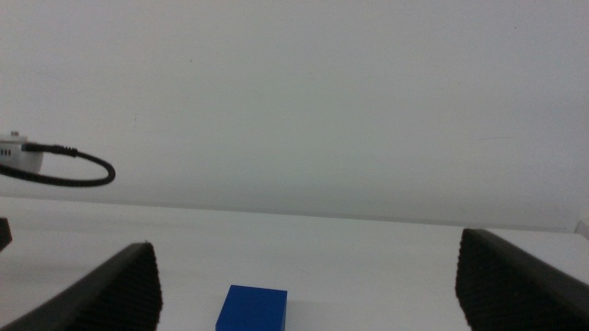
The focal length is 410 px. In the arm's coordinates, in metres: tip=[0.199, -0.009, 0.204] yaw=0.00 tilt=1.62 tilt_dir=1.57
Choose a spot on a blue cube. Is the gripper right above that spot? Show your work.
Blue cube: at (252, 308)
Going straight down, the gripper lands: below the image
Error right in the image ~ -0.028 m
Error up in the image ~ 0.210 m
Image right, in the arm's axes = (cos(yaw), sin(yaw)) = (cos(0.00), sin(0.00)) = (1.000, 0.000)
Image up, in the arm's axes = (-sin(yaw), cos(yaw)) = (0.000, 1.000)
Move = error right * image right + error up * image up = -0.028 * (1.000, 0.000) + 0.210 * (0.000, 1.000) = (-0.028, 0.210) m
Target = tip + move = (0.199, -0.009) + (-0.028, 0.210) = (0.171, 0.201) m
Distance to move = sqrt((-0.028)**2 + 0.210**2) = 0.212 m
Lined up (within 0.02 m)? 0.212 >= 0.02, so no
